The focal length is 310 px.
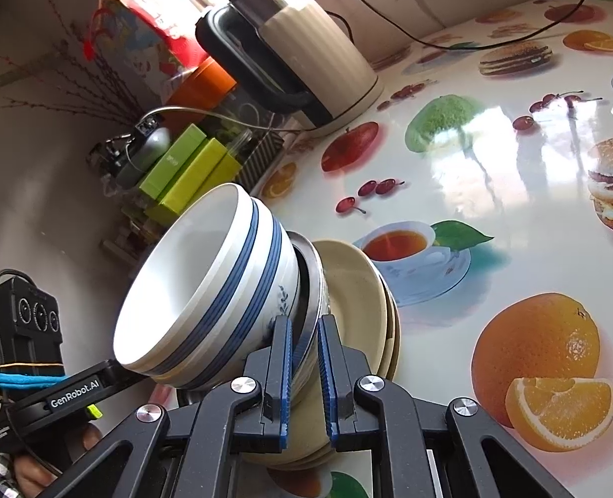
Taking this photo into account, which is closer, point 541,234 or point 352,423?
point 352,423

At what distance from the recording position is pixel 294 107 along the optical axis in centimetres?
34.4

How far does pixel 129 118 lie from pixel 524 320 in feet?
3.252

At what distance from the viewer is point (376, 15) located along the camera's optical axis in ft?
1.377

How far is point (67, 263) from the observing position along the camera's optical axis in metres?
0.807

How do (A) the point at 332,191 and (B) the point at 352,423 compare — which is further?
(A) the point at 332,191

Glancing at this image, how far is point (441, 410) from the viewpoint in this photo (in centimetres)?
7.0

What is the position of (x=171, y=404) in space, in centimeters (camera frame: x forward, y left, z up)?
(27.5, 14.5, -16.9)

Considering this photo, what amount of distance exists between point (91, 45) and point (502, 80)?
712mm

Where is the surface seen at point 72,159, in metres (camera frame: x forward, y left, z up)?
(0.805, 0.826, 0.313)

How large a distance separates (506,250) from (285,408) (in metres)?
0.141

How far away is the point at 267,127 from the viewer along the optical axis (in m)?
0.585

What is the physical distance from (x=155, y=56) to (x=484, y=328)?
0.687 metres

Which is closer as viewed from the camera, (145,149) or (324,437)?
(324,437)

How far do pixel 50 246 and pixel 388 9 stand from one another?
3.816 ft

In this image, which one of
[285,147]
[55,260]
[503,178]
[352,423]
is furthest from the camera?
[55,260]

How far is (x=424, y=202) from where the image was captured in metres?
0.208

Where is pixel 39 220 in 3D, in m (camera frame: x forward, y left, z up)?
(0.740, 0.915, 0.093)

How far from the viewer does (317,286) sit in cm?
13.8

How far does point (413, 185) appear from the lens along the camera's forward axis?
228 millimetres

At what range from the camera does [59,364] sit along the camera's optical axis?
0.172 metres

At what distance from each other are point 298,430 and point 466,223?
15.3 cm

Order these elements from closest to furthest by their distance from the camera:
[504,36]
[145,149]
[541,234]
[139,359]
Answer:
1. [139,359]
2. [541,234]
3. [504,36]
4. [145,149]
